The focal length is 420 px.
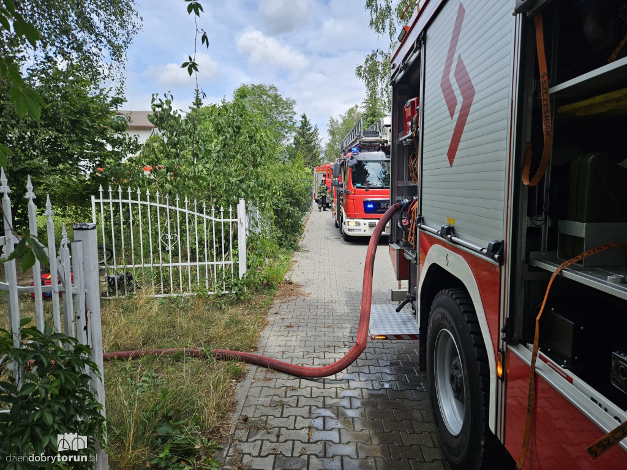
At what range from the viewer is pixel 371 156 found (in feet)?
40.3

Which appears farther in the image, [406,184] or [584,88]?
[406,184]

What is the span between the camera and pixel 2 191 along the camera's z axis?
167cm

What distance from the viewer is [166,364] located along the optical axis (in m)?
4.23

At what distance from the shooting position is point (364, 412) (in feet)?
11.4

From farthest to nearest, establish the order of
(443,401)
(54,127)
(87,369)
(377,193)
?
(377,193) → (54,127) → (443,401) → (87,369)

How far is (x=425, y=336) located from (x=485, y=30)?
2410mm

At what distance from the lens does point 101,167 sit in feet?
24.8

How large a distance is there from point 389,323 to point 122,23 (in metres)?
13.6

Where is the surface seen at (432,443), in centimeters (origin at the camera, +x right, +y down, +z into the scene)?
(87, 153, 306)

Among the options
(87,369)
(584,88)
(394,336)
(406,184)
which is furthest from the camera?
(406,184)

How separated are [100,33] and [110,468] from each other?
541 inches

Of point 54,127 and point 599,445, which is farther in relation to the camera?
point 54,127

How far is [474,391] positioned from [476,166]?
1.23 metres

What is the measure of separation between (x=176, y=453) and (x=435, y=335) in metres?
1.99

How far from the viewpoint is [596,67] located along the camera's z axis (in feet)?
6.19

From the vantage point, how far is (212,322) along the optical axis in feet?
17.6

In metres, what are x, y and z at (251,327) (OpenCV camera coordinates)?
(-0.76, 1.15, 5.16)

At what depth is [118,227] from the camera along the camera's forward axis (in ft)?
26.3

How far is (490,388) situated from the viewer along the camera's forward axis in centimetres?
209

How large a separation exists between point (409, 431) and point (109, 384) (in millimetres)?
2536

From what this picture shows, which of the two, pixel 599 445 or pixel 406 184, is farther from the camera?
pixel 406 184

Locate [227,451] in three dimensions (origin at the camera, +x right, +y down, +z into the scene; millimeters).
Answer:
(-610, 1540, 2959)
